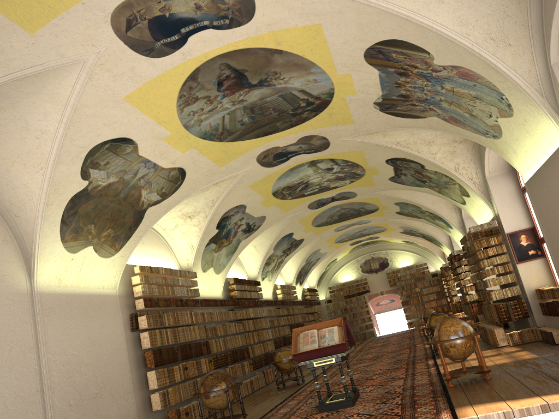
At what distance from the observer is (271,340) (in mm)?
24758

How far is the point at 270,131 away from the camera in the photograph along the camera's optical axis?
13875 mm

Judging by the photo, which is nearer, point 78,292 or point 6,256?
point 6,256

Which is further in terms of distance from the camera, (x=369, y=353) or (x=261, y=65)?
(x=369, y=353)

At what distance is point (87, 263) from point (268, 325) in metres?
13.6

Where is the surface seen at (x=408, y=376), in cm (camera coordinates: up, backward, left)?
(-434, -1336, -355)

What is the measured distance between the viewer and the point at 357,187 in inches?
850

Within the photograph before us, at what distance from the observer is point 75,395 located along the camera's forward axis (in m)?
11.0

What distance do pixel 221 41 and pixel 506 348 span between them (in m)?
11.9

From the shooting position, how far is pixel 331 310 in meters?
41.8

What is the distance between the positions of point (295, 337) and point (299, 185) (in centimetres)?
914

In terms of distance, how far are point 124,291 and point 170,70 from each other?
7264mm

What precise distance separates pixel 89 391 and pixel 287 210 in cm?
1255

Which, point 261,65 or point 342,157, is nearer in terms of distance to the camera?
point 261,65

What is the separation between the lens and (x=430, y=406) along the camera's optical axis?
892cm

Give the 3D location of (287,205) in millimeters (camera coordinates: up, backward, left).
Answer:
(590, -21583, -377)

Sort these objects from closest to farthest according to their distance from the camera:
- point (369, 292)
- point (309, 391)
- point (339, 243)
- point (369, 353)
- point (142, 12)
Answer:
point (142, 12) < point (309, 391) < point (369, 353) < point (339, 243) < point (369, 292)

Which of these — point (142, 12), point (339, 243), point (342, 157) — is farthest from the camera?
point (339, 243)

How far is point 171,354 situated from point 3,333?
5.61 m

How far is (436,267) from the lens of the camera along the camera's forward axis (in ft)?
131

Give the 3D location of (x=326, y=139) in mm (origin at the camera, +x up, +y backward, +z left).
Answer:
(2512, -15231, -1486)

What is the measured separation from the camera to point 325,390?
1453cm

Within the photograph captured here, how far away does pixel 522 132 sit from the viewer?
9.89 meters
